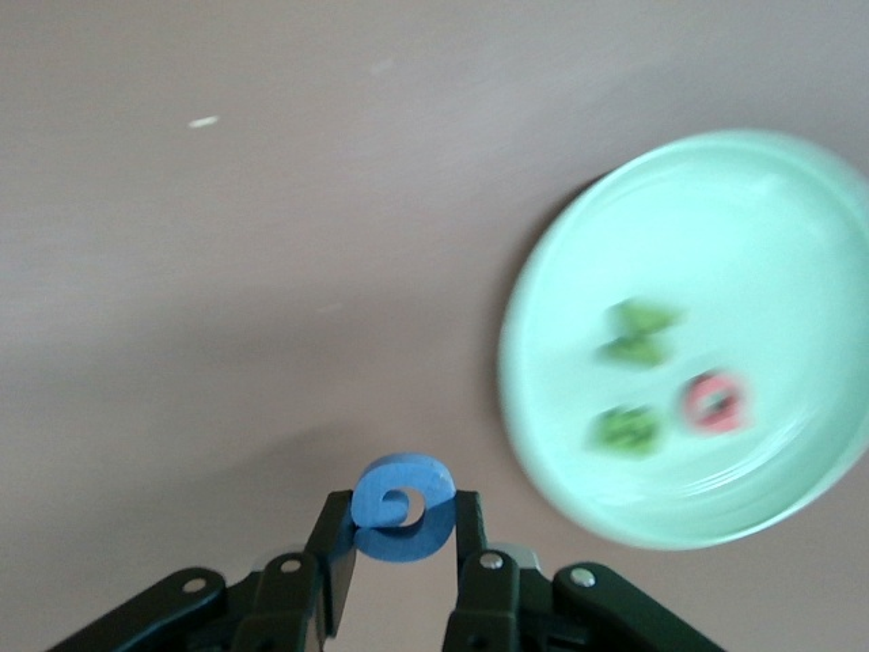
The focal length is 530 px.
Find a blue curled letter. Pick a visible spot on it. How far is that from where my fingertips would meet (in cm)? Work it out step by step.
Where the fingertips would meet: at (403, 519), depth ≈ 16.4 cm
Blue curled letter: at (378, 505), depth ≈ 14.5 cm
Ahead = object depth - fingertip depth = 14.5 - 16.4 = -1.9 cm
Right of the fingertips ≈ -0.6 cm
Down from the fingertips ≈ -1.0 cm
Total distance = sqrt(ahead^2 + right^2 + down^2) = sqrt((-1.9)^2 + (-0.6)^2 + (-1.0)^2) = 2.2 cm
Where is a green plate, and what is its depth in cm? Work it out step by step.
Location: (735, 230)
Opposite edges: (684, 139), (684, 548)
Size in pixels = 548 - 139 = 409 px
Real size ≈ 19.7 cm
Depth = focal length * real size / size in pixels = 530 * 19.7 / 409 = 25.5 cm
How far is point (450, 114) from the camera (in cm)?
23.9
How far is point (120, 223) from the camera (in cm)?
23.3
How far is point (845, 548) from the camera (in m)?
0.305
